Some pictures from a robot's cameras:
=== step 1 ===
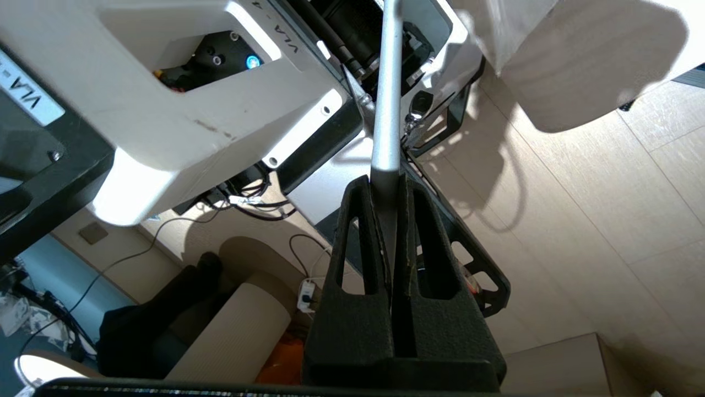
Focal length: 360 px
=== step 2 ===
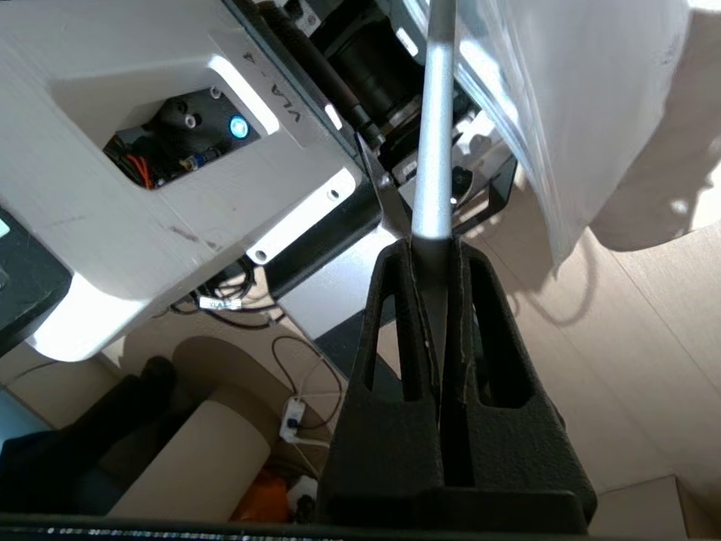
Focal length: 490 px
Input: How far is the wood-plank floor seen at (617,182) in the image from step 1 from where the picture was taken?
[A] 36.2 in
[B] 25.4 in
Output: [A] 36.2 in
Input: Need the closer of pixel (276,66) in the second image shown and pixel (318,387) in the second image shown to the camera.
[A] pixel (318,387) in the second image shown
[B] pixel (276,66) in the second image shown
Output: [B] pixel (276,66) in the second image shown
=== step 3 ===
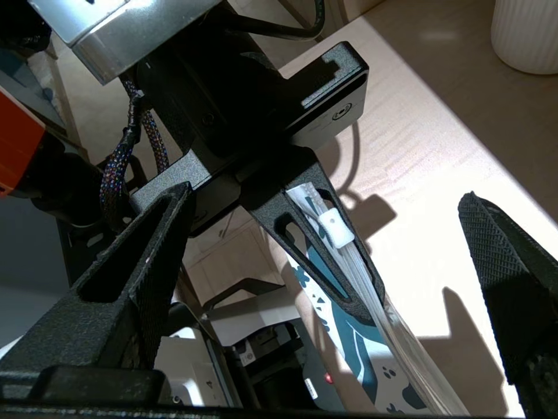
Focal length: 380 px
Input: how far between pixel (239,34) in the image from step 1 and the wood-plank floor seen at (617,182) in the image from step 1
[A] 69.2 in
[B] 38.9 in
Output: [B] 38.9 in
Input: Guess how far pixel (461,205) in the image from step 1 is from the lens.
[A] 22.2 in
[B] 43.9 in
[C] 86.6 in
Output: [B] 43.9 in
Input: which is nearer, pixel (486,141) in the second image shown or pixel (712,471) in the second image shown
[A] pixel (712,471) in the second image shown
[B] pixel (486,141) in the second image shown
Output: [B] pixel (486,141) in the second image shown
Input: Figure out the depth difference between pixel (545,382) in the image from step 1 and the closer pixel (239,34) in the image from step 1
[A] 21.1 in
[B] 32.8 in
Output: [B] 32.8 in
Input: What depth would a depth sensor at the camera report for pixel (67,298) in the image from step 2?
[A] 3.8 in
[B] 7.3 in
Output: [B] 7.3 in
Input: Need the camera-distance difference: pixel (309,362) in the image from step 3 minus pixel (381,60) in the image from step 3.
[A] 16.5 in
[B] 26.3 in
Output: [A] 16.5 in
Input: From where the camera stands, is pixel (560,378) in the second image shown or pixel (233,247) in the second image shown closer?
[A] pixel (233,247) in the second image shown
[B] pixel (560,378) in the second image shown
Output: [A] pixel (233,247) in the second image shown
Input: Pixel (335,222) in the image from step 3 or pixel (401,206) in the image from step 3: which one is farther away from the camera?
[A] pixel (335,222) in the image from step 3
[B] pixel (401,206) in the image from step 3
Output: [B] pixel (401,206) in the image from step 3
